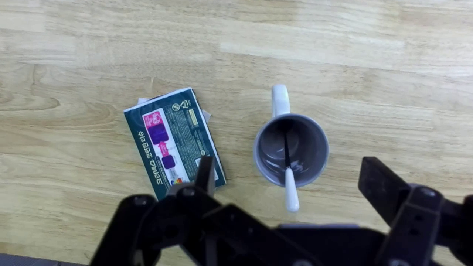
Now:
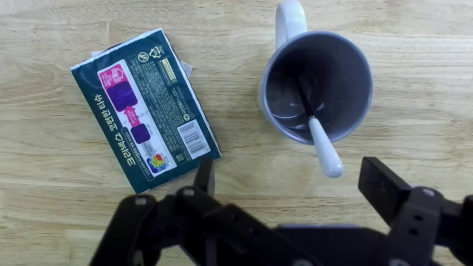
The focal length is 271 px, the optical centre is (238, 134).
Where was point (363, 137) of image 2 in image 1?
[337, 178]
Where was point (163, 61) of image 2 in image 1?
[190, 111]
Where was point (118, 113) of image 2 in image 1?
[154, 145]
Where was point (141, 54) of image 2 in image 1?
[175, 105]
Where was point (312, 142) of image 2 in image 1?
[284, 185]
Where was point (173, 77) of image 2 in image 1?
[195, 123]
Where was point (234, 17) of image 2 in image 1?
[245, 80]
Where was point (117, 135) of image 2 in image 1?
[151, 161]
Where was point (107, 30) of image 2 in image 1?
[151, 83]
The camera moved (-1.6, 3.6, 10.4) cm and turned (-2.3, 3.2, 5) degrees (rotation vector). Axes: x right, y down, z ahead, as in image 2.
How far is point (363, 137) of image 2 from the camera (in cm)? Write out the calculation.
In image 1: (337, 178)
Lens distortion: small
With the camera's turn undone = (337, 178) rotated by (2.3, -3.2, -5) degrees = (323, 158)
Shift in x = 323 − 363 = -40 px
Pixels from centre = 323 − 238 = 85 px
Depth = (focal length × move right − pixels from centre × move ahead) ÷ shift = (271 × (-1.6) − 85 × 10.4) ÷ (-40) = (-433.6 − 884) ÷ (-40) = -1317.6 ÷ (-40) = 32.9 cm
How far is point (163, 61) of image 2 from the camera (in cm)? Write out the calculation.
In image 1: (190, 111)
Lens distortion: small
With the camera's turn undone = (190, 111) rotated by (2.3, -3.2, -5) degrees = (172, 105)
Shift in y = 105 − 61 = 44 px
Pixels from centre = 105 − 134 = -29 px
Depth = (focal length × move down − pixels from centre × move ahead) ÷ shift = (271 × 3.6 − (-29) × 10.4) ÷ 44 = (975.6 − (-301.6)) ÷ 44 = 1277.2 ÷ 44 = 29.0 cm
